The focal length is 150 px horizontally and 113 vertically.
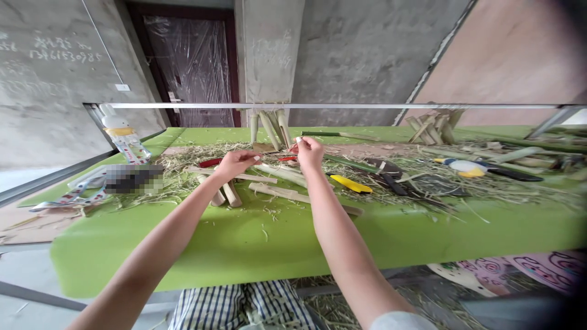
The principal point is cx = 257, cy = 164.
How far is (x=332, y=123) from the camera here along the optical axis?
8.287ft

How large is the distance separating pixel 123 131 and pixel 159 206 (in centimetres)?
40.4

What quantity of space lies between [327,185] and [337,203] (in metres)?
0.047

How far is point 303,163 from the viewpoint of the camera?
0.322 meters

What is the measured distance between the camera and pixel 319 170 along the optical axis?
311mm

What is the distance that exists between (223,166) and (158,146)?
672 mm

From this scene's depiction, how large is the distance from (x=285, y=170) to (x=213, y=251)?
1.017 ft

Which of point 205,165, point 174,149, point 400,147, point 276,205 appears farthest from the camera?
point 400,147

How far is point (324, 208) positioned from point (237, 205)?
0.184 m

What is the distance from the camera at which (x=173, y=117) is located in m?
2.023

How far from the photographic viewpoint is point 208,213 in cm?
31.9

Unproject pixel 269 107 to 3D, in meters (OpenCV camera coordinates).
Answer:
(0.054, -0.352, 0.676)

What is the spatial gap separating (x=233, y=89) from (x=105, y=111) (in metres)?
1.744

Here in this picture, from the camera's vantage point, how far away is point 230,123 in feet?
6.904

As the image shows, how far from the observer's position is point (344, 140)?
36.94 inches

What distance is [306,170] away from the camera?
1.046ft

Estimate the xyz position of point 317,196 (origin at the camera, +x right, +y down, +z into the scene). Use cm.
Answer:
(11.9, 8.7, 29.3)

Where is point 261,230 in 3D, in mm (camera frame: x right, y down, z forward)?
(7, 172, 287)

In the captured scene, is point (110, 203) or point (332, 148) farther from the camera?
point (332, 148)

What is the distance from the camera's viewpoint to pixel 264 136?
3.236 feet

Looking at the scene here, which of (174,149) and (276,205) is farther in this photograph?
(174,149)

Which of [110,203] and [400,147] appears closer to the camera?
[110,203]

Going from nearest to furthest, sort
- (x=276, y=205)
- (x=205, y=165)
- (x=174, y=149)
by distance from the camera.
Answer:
(x=276, y=205)
(x=205, y=165)
(x=174, y=149)
